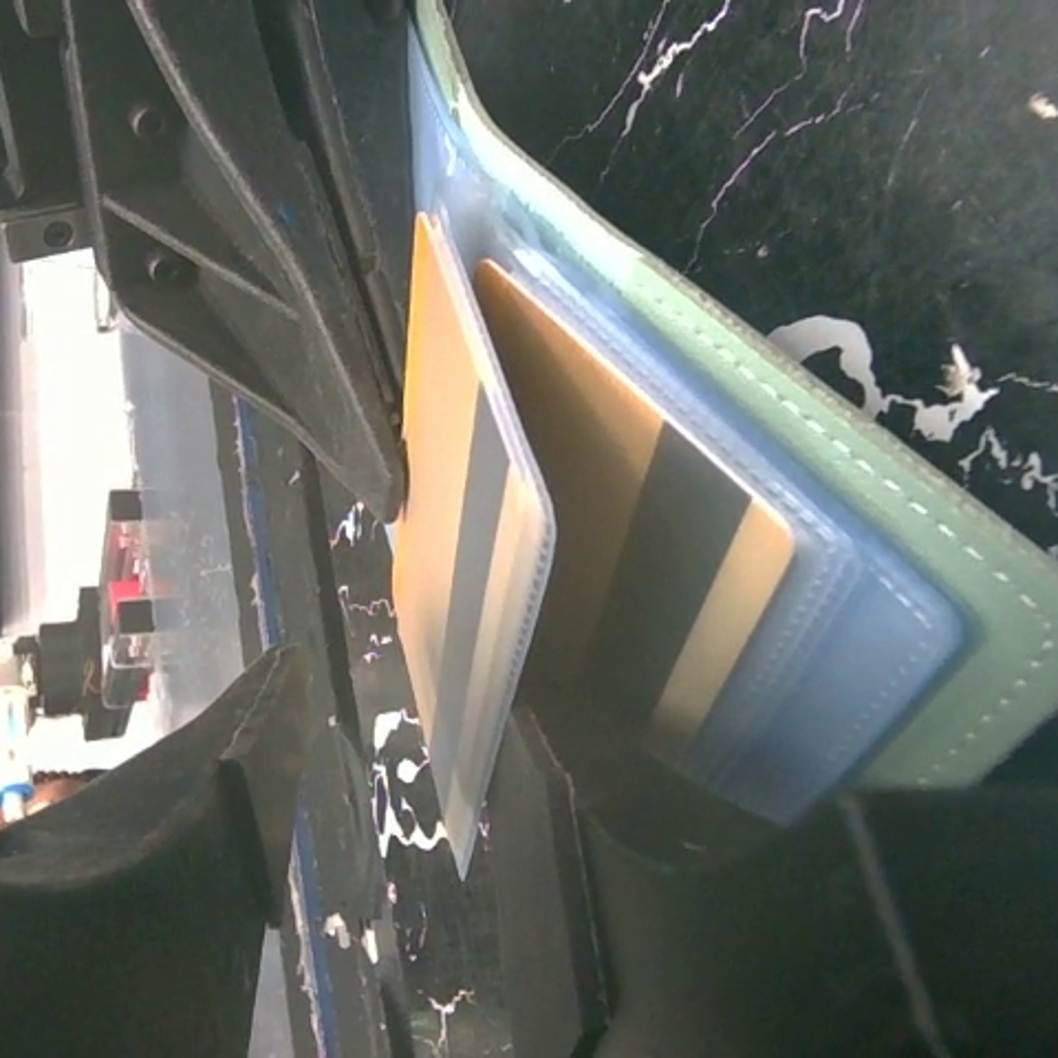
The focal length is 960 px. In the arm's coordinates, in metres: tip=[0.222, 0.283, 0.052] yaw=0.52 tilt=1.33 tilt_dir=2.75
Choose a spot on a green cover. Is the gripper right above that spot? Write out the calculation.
Green cover: at (1037, 616)
Where the gripper would land: (429, 658)
Error right in the picture ≈ 0.089 m
Error up in the picture ≈ 0.012 m
Picture right, in the arm's axes = (cos(yaw), sin(yaw)) = (cos(0.52), sin(0.52)) = (0.868, 0.497)
Picture up, in the arm's axes = (-sin(yaw), cos(yaw)) = (-0.497, 0.868)
Move = error right × picture right + error up × picture up = 0.089 × (0.868, 0.497) + 0.012 × (-0.497, 0.868) = (0.071, 0.055) m
New position = tip + move = (0.222, 0.283) + (0.071, 0.055) = (0.293, 0.338) m
Distance to move = √(0.071² + 0.055²) = 0.090 m
Lined up (within 0.02 m)? 0.090 ≥ 0.02, so no
